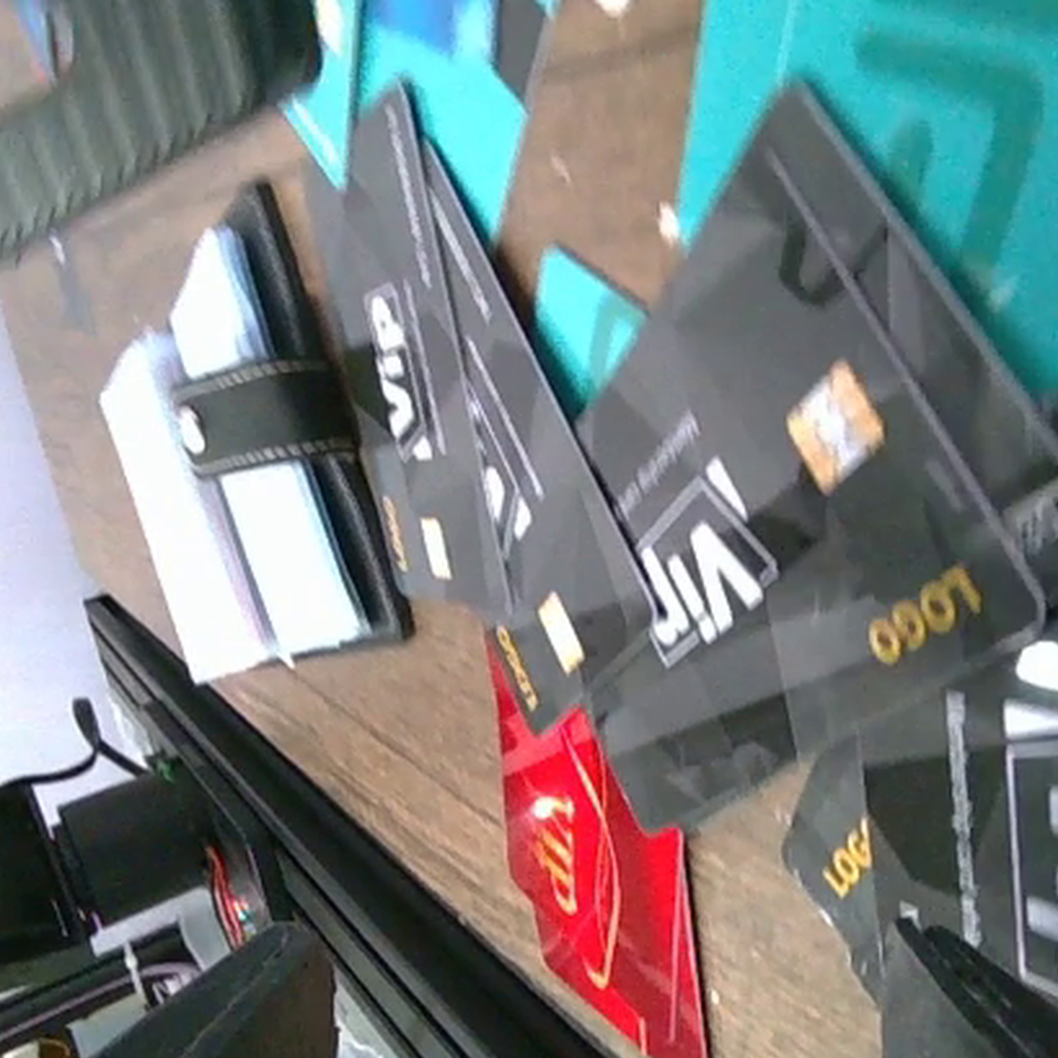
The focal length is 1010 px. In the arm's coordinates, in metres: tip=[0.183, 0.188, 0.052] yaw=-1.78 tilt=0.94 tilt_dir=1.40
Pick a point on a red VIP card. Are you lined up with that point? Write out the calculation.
Red VIP card: pixel (606, 885)
Where the gripper would land if lowered straight down: (884, 831)
Offset right in the image ≈ -0.058 m
Offset up in the image ≈ -0.052 m
Image right, in the arm's axes = (cos(yaw), sin(yaw)) = (cos(-1.78), sin(-1.78)) = (-0.208, -0.978)
Image up, in the arm's axes = (-sin(yaw), cos(yaw)) = (0.978, -0.208)
Move = offset right * image right + offset up * image up = -0.058 * (-0.208, -0.978) + (-0.052) * (0.978, -0.208) = (-0.039, 0.068) m
Target = tip + move = (0.183, 0.188) + (-0.039, 0.068) = (0.144, 0.256) m
Distance to move = sqrt((-0.039)^2 + 0.068^2) = 0.078 m
Lined up (within 0.02 m)? 0.078 >= 0.02, so no
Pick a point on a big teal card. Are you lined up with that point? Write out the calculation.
Big teal card: pixel (1048, 135)
Where the gripper would land if lowered straight down: (884, 831)
Offset right in the image ≈ 0.006 m
Offset up in the image ≈ 0.072 m
Image right, in the arm's axes = (cos(yaw), sin(yaw)) = (cos(-1.78), sin(-1.78)) = (-0.208, -0.978)
Image up, in the arm's axes = (-sin(yaw), cos(yaw)) = (0.978, -0.208)
Move = offset right * image right + offset up * image up = 0.006 * (-0.208, -0.978) + 0.072 * (0.978, -0.208) = (0.069, -0.021) m
Target = tip + move = (0.183, 0.188) + (0.069, -0.021) = (0.252, 0.167) m
Distance to move = sqrt(0.069^2 + (-0.021)^2) = 0.072 m
Lined up (within 0.02 m)? 0.072 >= 0.02, so no
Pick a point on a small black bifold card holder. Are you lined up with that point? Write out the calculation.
Small black bifold card holder: pixel (267, 412)
Where the gripper would land if lowered straight down: (884, 831)
Offset right in the image ≈ -0.145 m
Offset up in the image ≈ 0.019 m
Image right, in the arm's axes = (cos(yaw), sin(yaw)) = (cos(-1.78), sin(-1.78)) = (-0.208, -0.978)
Image up, in the arm's axes = (-sin(yaw), cos(yaw)) = (0.978, -0.208)
Move = offset right * image right + offset up * image up = -0.145 * (-0.208, -0.978) + 0.019 * (0.978, -0.208) = (0.049, 0.138) m
Target = tip + move = (0.183, 0.188) + (0.049, 0.138) = (0.232, 0.326) m
Distance to move = sqrt(0.049^2 + 0.138^2) = 0.146 m
Lined up (within 0.02 m)? 0.146 >= 0.02, so no
